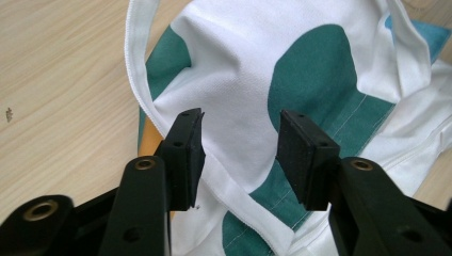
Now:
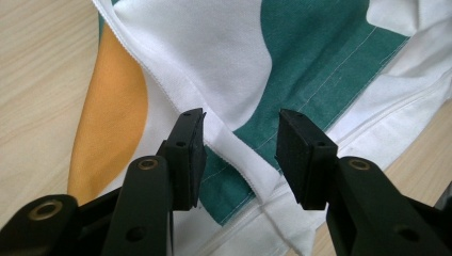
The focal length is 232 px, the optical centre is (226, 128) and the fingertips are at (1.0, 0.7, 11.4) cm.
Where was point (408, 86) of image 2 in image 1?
[401, 146]
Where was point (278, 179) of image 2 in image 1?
[293, 236]
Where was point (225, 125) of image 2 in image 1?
[242, 188]
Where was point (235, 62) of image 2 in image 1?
[249, 139]
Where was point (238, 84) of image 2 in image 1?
[253, 156]
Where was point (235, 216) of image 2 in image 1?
out of view
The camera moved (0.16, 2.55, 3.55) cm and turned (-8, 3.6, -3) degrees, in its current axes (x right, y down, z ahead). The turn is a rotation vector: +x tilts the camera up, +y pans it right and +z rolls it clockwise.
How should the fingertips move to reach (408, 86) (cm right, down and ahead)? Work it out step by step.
Same point in image 1: (401, 146)
Lens distortion: small
With the camera's turn undone = (401, 146) rotated by (8, -3.6, 3) degrees = (378, 122)
Disparity in y = 122 - 86 = 36 px
Pixels from centre = 122 - 128 = -6 px
Depth = (focal length * move down - pixels from centre * move ahead) / disparity = (232 * 2.55 - (-6) * 3.55) / 36 = (591.6 - (-21.3)) / 36 = 612.9 / 36 = 17.0 cm
Right of the camera ~ 13.5 cm
Down from the camera ~ -3.1 cm
Offset = (right, down, depth) - fingertips = (13.5, -3.1, 17.0) - (1.0, 0.7, 11.4) = (12.5, -3.8, 5.6) cm
Between the fingers? no
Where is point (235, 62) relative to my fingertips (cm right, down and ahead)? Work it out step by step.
Same point in image 1: (249, 139)
Lens distortion: small
With the camera's turn undone = (249, 139) rotated by (8, -3.6, 3) degrees = (235, 107)
Disparity in y = 107 - 62 = 45 px
Pixels from centre = 107 - 128 = -21 px
Depth = (focal length * move down - pixels from centre * move ahead) / disparity = (232 * 2.55 - (-21) * 3.55) / 45 = (591.6 - (-74.55)) / 45 = 666.15 / 45 = 14.8 cm
Right of the camera = (x - centre x) * depth / focal length = (235 - 226) * 14.8 / 232 = 0.6 cm
Down from the camera = (y - centre y) * depth / focal length = (62 - 128) * 14.8 / 232 = -4.2 cm
Offset = (right, down, depth) - fingertips = (0.6, -4.2, 14.8) - (1.0, 0.7, 11.4) = (-0.4, -4.9, 3.4) cm
Between the fingers? no
